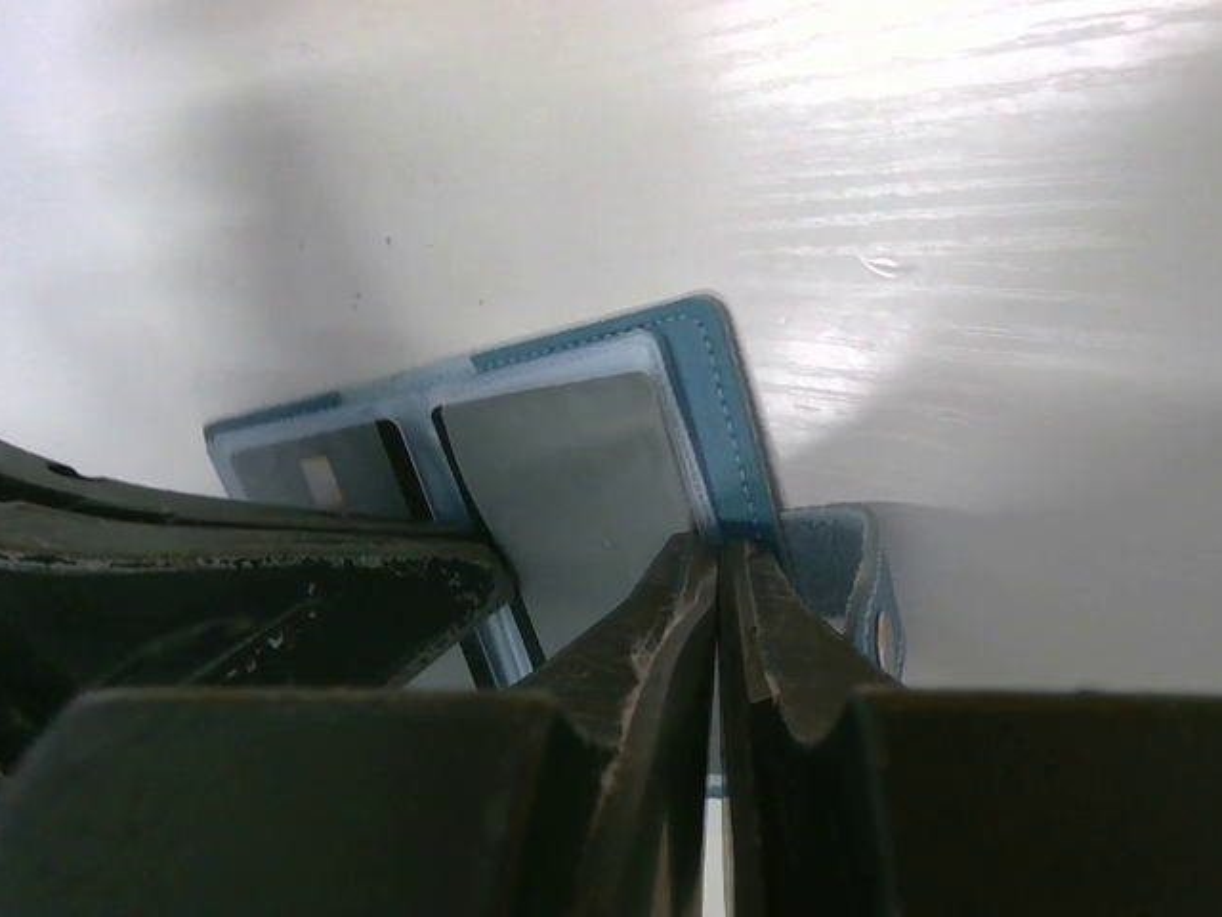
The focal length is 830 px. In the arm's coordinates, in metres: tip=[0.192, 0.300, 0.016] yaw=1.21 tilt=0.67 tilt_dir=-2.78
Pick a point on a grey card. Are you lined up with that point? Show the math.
Grey card: pixel (573, 482)
Where the gripper would land if lowered vertically: (723, 551)
Error right in the picture ≈ -0.033 m
Error up in the picture ≈ 0.007 m
Picture right, in the arm's axes = (cos(yaw), sin(yaw)) = (cos(1.21), sin(1.21)) = (0.353, 0.936)
Picture up, in the arm's axes = (-sin(yaw), cos(yaw)) = (-0.936, 0.353)
Move = error right × picture right + error up × picture up = -0.033 × (0.353, 0.936) + 0.007 × (-0.936, 0.353) = (-0.018, -0.028) m
New position = tip + move = (0.192, 0.300) + (-0.018, -0.028) = (0.174, 0.272) m
Length of the move = √((-0.018)² + (-0.028)²) = 0.033 m
Lined up (within 0.02 m)? 0.033 ≥ 0.02, so no
